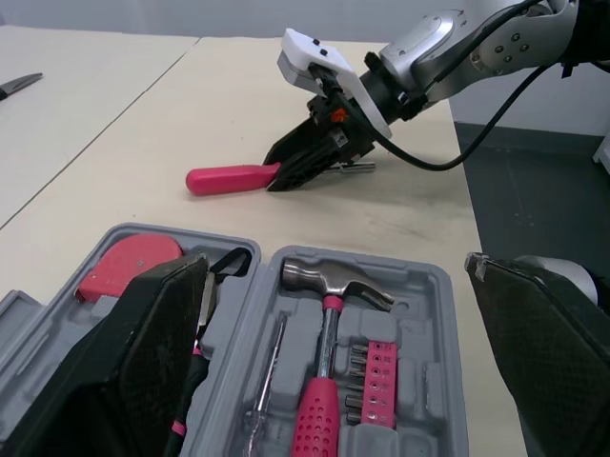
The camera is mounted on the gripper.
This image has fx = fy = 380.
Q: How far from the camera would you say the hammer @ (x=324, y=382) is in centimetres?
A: 19.8 centimeters
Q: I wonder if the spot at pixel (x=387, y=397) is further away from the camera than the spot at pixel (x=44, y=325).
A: no
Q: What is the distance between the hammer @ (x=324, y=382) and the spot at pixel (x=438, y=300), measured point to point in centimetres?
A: 8.8 centimeters
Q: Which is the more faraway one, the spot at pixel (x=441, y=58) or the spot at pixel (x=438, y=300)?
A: the spot at pixel (x=441, y=58)
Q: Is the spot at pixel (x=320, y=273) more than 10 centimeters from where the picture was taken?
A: yes
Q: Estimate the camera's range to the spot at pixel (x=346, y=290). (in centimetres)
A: 24.1 centimeters
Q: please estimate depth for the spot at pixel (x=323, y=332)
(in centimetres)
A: 22.4 centimeters
